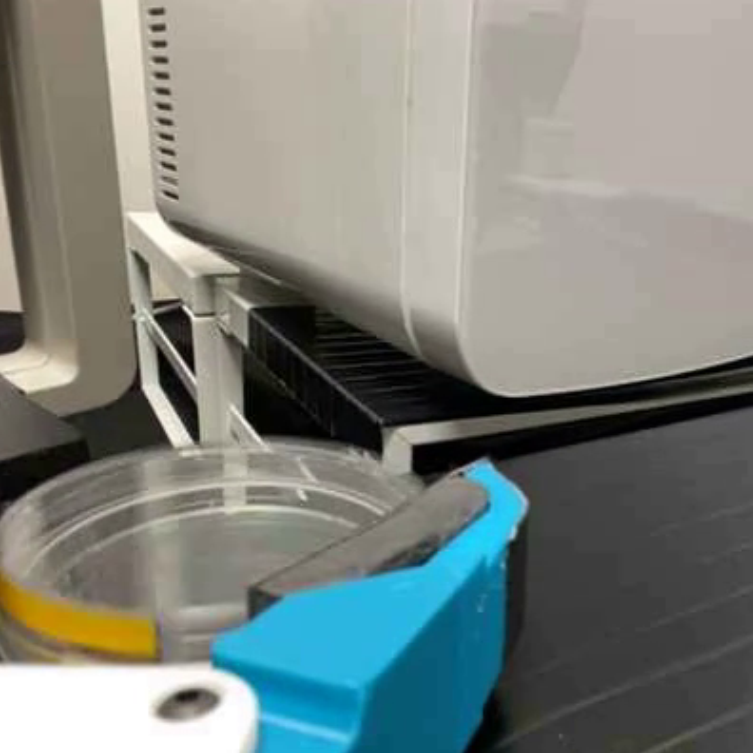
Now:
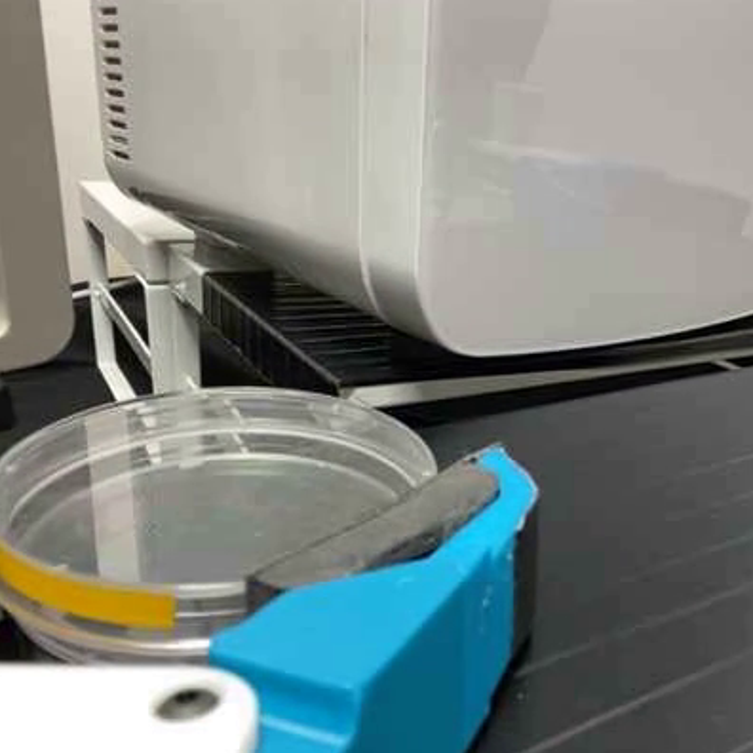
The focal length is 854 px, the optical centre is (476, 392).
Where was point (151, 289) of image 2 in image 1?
[197, 321]
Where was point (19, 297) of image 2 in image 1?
[85, 340]
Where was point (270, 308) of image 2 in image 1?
[314, 345]
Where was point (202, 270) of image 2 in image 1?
[248, 306]
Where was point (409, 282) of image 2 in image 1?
[448, 320]
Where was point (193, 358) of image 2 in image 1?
[236, 387]
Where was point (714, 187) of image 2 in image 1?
[742, 225]
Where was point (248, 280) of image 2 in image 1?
[292, 317]
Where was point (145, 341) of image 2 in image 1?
[191, 369]
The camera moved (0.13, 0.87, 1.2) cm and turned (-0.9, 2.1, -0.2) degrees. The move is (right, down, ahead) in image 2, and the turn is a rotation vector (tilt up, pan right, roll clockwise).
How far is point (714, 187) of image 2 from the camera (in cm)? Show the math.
In image 1: (742, 225)
Lens distortion: small
Without the rotation = (742, 225) rotated by (0.9, -2.1, 0.2) degrees = (709, 214)
Parallax in y = 214 − 187 = 27 px
Pixels from centre = 214 − 392 = -178 px
Depth = (focal length × move down − pixels from centre × move ahead) ÷ parallax = (854 × 0.87 − (-178) × 1.2) ÷ 27 = (742.98 − (-213.6)) ÷ 27 = 956.58 ÷ 27 = 35.4 cm
